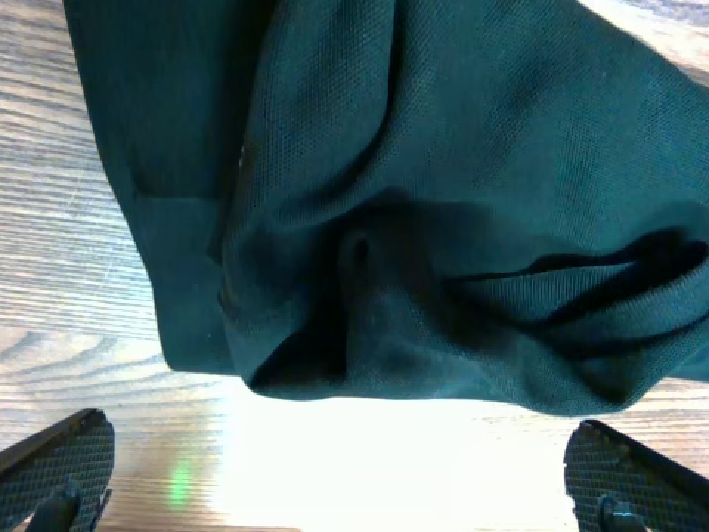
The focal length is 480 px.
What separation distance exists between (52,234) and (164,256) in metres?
0.041

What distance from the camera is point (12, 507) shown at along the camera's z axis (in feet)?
0.218

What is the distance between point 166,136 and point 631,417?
28.9 centimetres

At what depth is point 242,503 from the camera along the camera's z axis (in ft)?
1.023

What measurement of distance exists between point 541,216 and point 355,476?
0.211m

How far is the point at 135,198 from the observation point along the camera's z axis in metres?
0.162

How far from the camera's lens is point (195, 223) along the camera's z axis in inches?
6.67

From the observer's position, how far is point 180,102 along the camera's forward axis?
0.471ft

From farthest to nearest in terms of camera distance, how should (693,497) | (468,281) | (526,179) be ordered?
1. (468,281)
2. (526,179)
3. (693,497)

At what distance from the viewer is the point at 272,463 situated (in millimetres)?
283

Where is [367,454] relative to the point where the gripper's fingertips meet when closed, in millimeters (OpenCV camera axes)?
(11, 78, 190)

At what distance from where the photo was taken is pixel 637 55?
14.3 centimetres

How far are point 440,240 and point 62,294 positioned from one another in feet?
0.499

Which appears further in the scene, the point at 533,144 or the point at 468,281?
the point at 468,281

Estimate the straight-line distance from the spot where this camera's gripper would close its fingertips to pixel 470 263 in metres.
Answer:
0.099

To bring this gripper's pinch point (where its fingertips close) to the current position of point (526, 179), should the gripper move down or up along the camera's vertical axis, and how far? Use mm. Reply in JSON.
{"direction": "up", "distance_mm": 62}

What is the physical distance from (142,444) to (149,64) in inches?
8.18

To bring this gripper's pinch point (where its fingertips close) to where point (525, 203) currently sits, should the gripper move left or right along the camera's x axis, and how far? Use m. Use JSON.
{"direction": "right", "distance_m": 0.061}

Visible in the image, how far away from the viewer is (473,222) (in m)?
0.166

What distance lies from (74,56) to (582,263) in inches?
7.15

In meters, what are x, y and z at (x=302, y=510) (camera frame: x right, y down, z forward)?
(-0.036, 0.167, 0.324)

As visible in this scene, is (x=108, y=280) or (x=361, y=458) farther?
(x=361, y=458)

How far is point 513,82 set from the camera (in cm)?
14.4

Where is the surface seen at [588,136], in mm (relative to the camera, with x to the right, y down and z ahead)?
(74, -41, 152)

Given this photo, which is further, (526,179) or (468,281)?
(468,281)

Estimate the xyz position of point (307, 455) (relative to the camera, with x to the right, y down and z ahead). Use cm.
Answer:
(-2.8, 11.2, 28.1)

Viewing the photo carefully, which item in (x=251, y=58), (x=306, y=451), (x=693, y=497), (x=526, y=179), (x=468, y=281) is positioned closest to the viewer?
(x=693, y=497)
